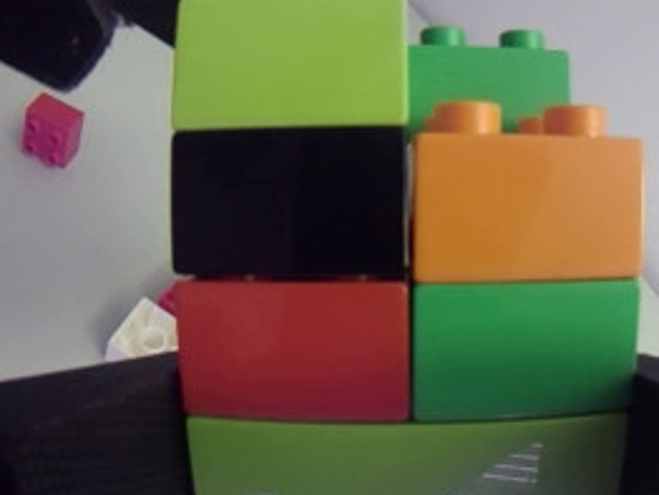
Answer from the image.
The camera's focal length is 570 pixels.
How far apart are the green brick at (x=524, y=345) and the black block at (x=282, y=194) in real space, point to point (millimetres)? Around 40mm
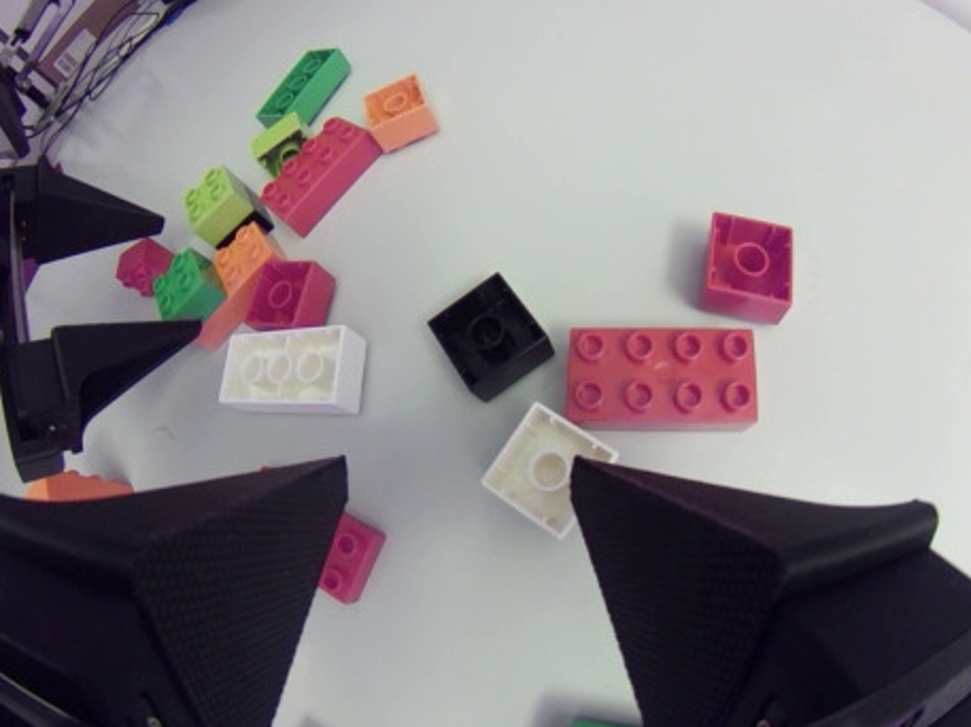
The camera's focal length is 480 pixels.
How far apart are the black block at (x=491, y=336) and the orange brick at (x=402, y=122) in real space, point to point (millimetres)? Around 125mm
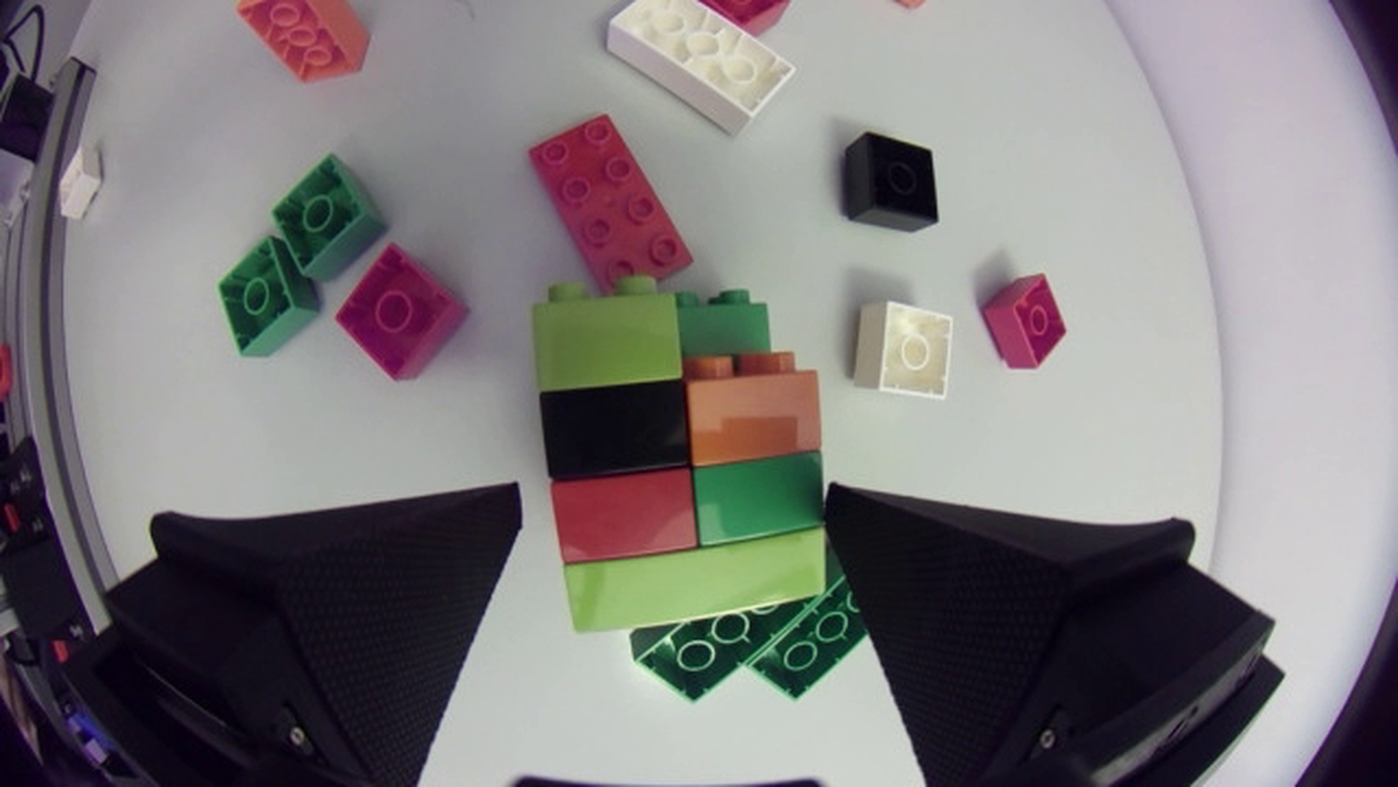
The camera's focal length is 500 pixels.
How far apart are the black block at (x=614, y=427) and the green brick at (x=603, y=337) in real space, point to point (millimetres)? Around 19mm
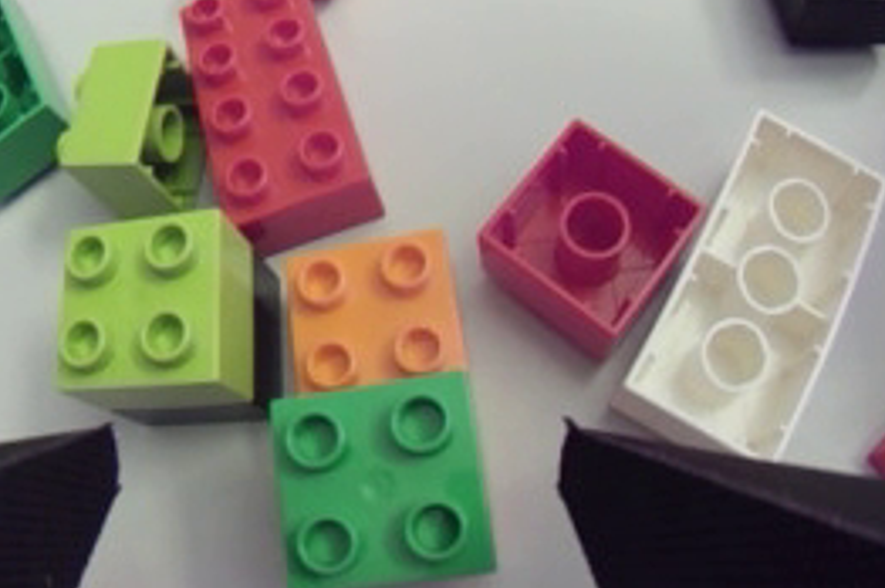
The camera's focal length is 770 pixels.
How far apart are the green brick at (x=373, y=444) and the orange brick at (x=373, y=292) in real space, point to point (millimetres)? Around 36mm
